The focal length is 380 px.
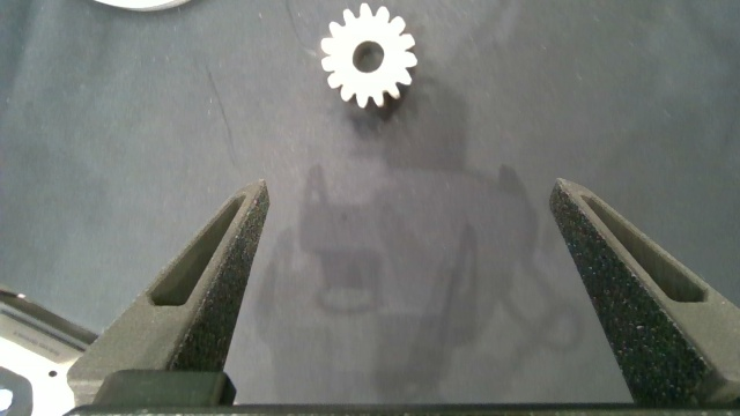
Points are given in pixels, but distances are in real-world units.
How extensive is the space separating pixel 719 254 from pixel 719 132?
0.065m

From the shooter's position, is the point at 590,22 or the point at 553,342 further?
the point at 553,342

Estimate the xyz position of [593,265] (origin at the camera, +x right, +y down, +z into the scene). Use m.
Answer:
(0.059, 0.015, 0.100)

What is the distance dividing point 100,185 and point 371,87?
6.95 inches

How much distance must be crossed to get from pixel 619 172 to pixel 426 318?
13.1 cm

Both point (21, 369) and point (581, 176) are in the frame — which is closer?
point (581, 176)

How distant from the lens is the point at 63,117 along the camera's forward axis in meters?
0.214

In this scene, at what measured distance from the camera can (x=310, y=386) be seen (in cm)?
24.5

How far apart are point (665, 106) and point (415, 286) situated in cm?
15.6

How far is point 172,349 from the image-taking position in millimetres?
69

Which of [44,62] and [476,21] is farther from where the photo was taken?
[44,62]

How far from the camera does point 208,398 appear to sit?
0.199 ft

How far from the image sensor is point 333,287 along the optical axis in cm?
22.5

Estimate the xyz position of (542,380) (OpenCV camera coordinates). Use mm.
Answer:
(102, 105, 227)

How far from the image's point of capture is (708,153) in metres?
0.186

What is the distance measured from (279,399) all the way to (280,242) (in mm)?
113

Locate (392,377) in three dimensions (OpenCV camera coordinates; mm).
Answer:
(11, 107, 237)

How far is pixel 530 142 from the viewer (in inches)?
7.58

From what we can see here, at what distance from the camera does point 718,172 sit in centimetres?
18.7

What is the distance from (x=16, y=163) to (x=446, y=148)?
0.255 meters

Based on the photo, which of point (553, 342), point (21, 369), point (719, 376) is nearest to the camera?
point (719, 376)

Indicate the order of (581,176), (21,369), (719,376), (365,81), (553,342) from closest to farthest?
(719,376)
(365,81)
(581,176)
(553,342)
(21,369)

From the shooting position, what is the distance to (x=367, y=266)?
21.9cm
